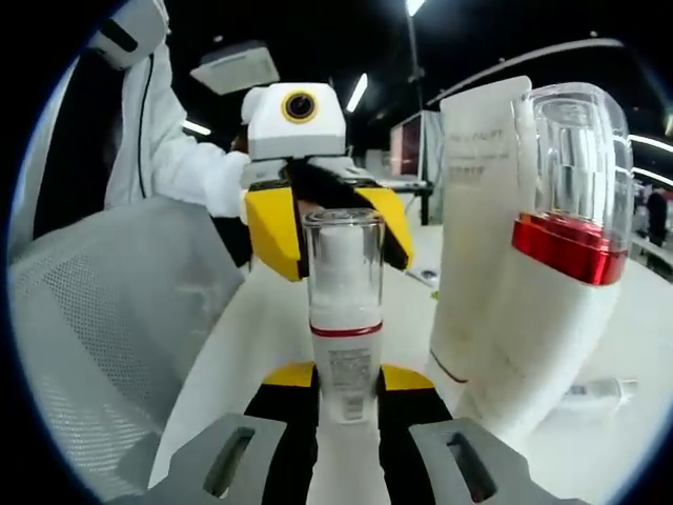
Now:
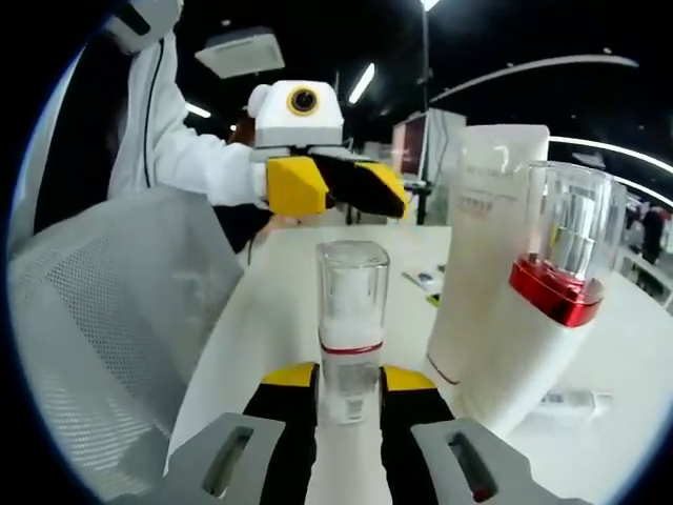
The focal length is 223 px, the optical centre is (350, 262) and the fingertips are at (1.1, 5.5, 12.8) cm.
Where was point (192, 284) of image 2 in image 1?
[193, 293]
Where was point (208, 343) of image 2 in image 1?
[204, 347]
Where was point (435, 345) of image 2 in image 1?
[439, 340]
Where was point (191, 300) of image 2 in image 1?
[197, 312]
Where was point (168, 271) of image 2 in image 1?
[166, 280]
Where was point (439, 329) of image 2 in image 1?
[440, 322]
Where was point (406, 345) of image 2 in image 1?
[408, 345]
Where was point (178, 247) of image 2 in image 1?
[176, 257]
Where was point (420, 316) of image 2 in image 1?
[424, 312]
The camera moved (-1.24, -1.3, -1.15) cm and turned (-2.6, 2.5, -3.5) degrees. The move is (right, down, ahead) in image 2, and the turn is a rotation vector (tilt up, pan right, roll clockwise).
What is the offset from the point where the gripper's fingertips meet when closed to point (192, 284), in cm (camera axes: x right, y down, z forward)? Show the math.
Same point in image 1: (193, 293)
Lens distortion: too large to triangulate
Depth by eye ≈ 23.7 cm
Right of the camera ≈ -20.6 cm
Down from the camera ≈ 2.8 cm
Offset = (right, down, depth) - fingertips = (-20.6, 2.8, 23.7) - (1.1, 5.5, 12.8) = (-21.7, -2.7, 10.9) cm
Would closing now pinch that exact spot? no
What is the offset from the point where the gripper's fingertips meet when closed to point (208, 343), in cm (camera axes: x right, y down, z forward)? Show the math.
Same point in image 1: (204, 347)
Lens distortion: too large to triangulate
Depth by eye ≈ 18.6 cm
Right of the camera ≈ -14.7 cm
Down from the camera ≈ 8.4 cm
Offset = (right, down, depth) - fingertips = (-14.7, 8.4, 18.6) - (1.1, 5.5, 12.8) = (-15.8, 2.9, 5.8) cm
Would closing now pinch that exact spot? no
